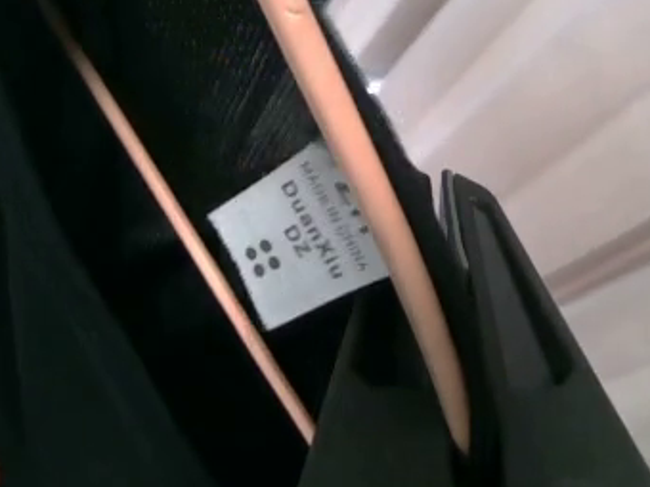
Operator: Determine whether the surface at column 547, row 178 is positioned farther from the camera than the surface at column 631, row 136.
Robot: yes
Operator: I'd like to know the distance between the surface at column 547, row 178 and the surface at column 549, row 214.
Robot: 6.4 centimeters
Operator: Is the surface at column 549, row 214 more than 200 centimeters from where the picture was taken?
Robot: no
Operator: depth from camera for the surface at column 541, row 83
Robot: 97.8 centimeters
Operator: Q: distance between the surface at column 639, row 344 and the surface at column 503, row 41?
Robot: 55.4 centimeters
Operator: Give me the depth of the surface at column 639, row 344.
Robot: 95.6 centimeters
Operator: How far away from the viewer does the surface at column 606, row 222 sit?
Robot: 95.2 centimeters
